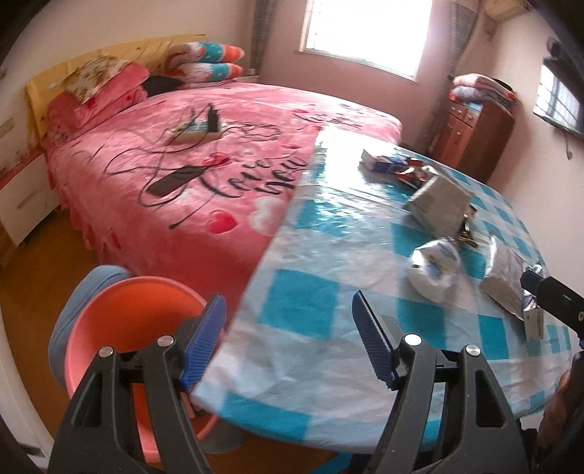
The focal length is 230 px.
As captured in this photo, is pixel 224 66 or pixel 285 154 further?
pixel 224 66

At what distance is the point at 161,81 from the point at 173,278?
1761 mm

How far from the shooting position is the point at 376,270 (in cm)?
20.3

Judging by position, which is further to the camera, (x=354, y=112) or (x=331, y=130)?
(x=354, y=112)

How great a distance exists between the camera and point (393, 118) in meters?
1.312

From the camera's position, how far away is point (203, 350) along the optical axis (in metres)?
0.081

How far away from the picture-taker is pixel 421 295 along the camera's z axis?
18.6cm

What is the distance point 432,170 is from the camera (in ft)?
0.945

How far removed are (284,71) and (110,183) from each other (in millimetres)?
2750

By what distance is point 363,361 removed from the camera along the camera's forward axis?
0.457ft

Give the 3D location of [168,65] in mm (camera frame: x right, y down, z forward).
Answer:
(-1064, -1524, 1310)

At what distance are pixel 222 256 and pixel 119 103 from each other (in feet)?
4.719

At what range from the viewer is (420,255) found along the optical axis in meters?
0.202

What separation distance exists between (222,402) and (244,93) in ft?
5.117

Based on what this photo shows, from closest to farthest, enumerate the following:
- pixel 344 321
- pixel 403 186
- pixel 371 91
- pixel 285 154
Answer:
pixel 344 321 < pixel 403 186 < pixel 285 154 < pixel 371 91

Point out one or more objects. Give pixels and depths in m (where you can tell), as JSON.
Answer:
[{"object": "crushed clear plastic bottle", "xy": [436, 261]}, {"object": "blue-and-white checked cloth", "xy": [299, 306], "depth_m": 0.168}, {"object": "grey mailer bag", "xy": [438, 204], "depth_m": 0.253}, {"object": "orange bin", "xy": [128, 310], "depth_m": 0.240}, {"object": "power strip", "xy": [197, 129], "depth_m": 0.618}, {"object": "pink cover", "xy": [204, 146], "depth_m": 0.588}]

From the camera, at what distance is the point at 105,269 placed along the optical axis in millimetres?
276

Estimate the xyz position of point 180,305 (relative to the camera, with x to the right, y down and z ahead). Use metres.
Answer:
(-0.141, 0.087, 0.258)
